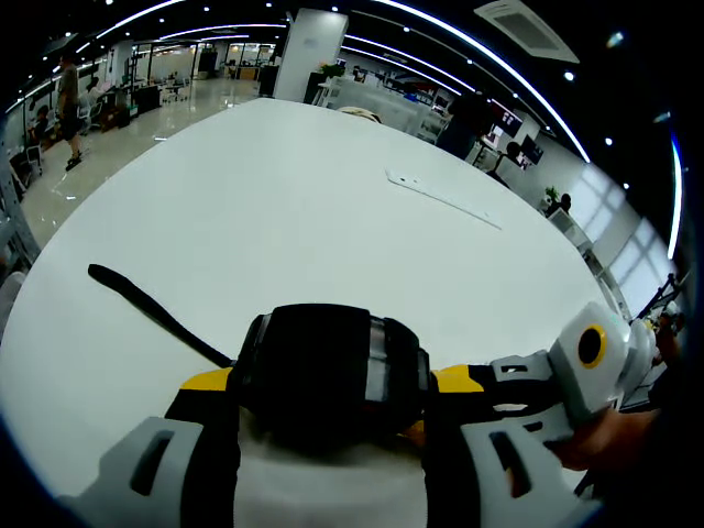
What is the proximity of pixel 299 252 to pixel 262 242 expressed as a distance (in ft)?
0.120

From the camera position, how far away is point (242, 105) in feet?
1.885

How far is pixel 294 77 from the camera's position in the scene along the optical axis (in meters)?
3.479

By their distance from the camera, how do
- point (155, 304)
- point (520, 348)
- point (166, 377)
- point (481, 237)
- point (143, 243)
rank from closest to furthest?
point (166, 377)
point (155, 304)
point (143, 243)
point (520, 348)
point (481, 237)

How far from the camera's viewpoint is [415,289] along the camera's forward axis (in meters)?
0.224

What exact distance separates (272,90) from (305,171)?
525.6 cm

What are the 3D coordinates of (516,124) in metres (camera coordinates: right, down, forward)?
(2.670, -2.207, 2.281)

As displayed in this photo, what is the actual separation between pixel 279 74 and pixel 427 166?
4938 millimetres

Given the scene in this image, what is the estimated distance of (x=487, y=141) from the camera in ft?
8.720

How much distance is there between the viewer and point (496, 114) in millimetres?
2285

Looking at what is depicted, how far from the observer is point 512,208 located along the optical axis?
64.6 centimetres

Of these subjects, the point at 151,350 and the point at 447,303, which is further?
the point at 447,303

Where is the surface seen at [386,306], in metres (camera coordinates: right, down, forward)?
(0.038, 0.033, 0.199)

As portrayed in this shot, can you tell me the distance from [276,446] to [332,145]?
49.5cm

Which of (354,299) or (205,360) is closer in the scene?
(205,360)

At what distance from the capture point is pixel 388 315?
0.635ft

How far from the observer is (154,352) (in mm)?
112
